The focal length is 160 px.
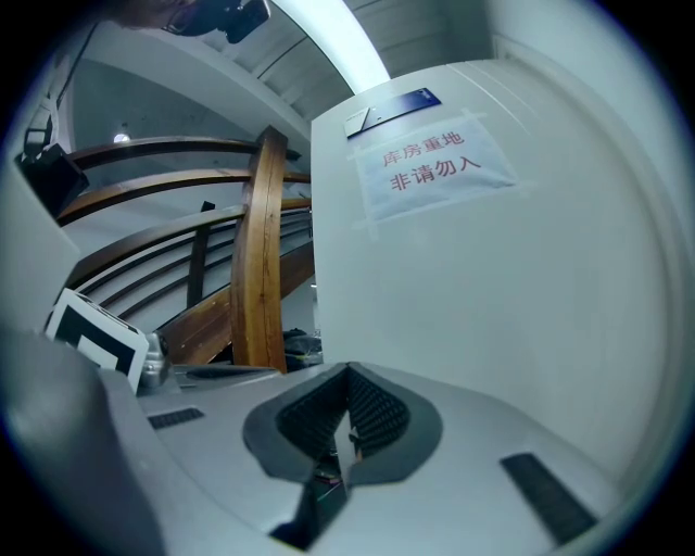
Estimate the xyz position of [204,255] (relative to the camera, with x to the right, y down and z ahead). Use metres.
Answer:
(-1.518, -0.248, 1.390)

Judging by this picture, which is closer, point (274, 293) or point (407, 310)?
point (407, 310)

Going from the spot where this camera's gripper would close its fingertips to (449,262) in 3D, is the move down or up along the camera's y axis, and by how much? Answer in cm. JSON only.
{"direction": "up", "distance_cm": 8.1}

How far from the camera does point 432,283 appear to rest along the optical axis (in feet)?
0.836

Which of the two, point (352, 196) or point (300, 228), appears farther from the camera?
point (300, 228)

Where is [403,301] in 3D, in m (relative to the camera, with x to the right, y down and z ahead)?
(0.095, 0.038, 0.276)

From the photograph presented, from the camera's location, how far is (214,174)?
1.520ft

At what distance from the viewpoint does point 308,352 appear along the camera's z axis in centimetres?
93.3

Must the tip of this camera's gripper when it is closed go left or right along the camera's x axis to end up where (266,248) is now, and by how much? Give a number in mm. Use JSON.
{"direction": "left", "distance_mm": 313}

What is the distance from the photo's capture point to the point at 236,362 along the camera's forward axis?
493 mm

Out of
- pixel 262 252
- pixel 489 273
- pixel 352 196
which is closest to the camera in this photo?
pixel 489 273

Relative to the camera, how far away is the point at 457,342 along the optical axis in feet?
0.735

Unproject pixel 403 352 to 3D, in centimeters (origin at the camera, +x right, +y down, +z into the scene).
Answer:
(9.5, 12.8, 26.5)

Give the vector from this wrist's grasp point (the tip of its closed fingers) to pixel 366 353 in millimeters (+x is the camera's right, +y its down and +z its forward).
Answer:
(40, 89, 191)

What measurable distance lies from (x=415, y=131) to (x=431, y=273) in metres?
0.333

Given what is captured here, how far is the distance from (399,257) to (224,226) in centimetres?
216.4

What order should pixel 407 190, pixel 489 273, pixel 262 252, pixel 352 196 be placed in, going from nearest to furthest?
pixel 489 273, pixel 407 190, pixel 352 196, pixel 262 252

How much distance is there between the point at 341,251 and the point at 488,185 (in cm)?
31.4

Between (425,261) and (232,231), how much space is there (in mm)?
2207

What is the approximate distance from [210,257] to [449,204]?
2.079 meters

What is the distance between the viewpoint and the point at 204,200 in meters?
1.404

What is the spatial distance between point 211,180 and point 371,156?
0.611 metres

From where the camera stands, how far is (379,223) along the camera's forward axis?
0.313m

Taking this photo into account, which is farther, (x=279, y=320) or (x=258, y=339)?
(x=279, y=320)

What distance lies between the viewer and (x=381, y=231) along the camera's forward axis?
30.9 cm

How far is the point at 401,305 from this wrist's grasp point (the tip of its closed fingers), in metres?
0.197

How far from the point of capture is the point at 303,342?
3.535 feet
